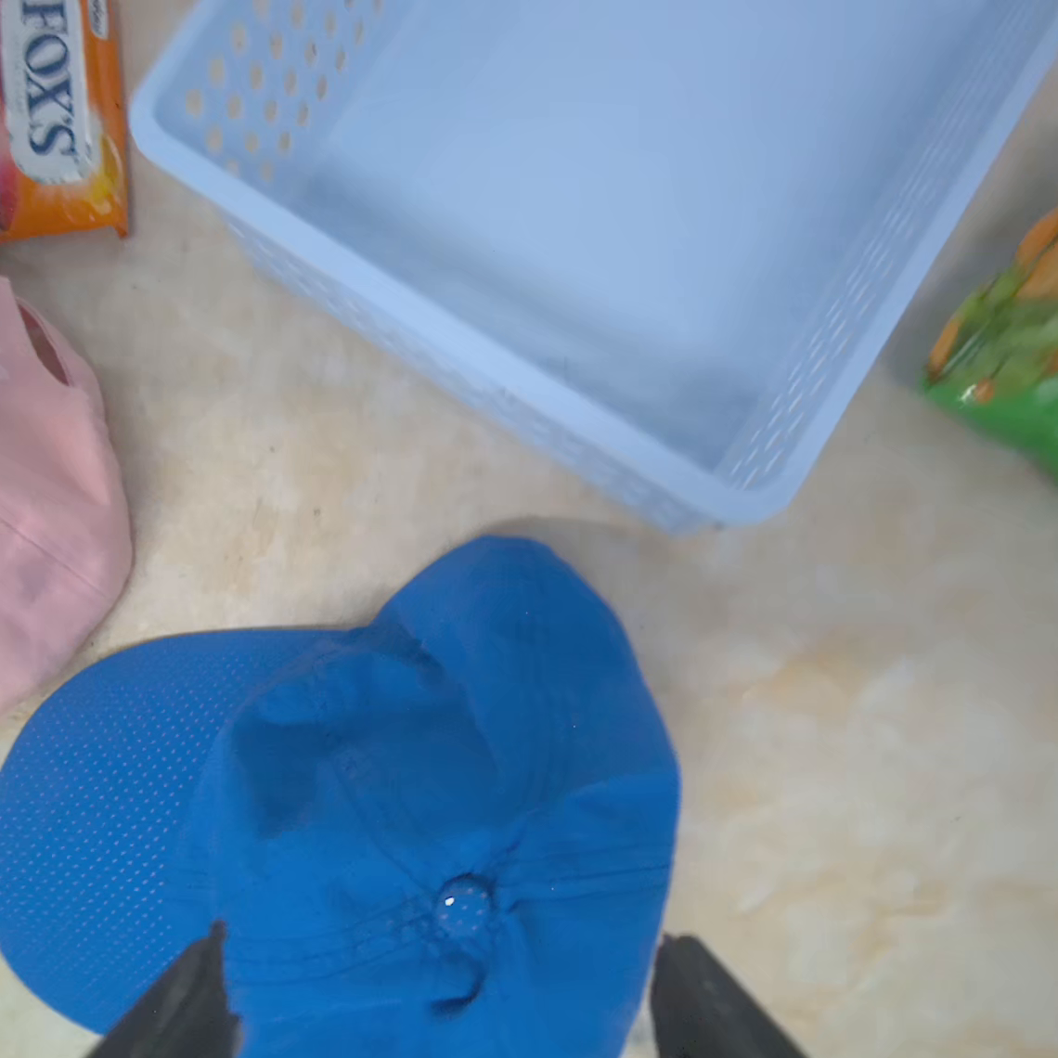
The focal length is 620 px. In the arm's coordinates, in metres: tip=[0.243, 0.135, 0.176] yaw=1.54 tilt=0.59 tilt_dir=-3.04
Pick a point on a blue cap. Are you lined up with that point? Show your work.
Blue cap: pixel (395, 794)
Going straight down, the gripper lands at: (473, 836)
Error right in the picture: about -0.021 m
Error up in the picture: about 0.008 m
Picture right, in the arm's axes = (cos(yaw), sin(yaw)) = (cos(1.54), sin(1.54)) = (0.031, 1.000)
Picture up, in the arm's axes = (-sin(yaw), cos(yaw)) = (-1.000, 0.031)
Move = error right * picture right + error up * picture up = -0.021 * (0.031, 1.000) + 0.008 * (-1.000, 0.031) = (-0.009, -0.021) m
New position = tip + move = (0.243, 0.135) + (-0.009, -0.021) = (0.234, 0.114) m
Length of the move = sqrt((-0.009)^2 + (-0.021)^2) = 0.023 m
Lined up (within 0.02 m)? 0.023 >= 0.02, so no
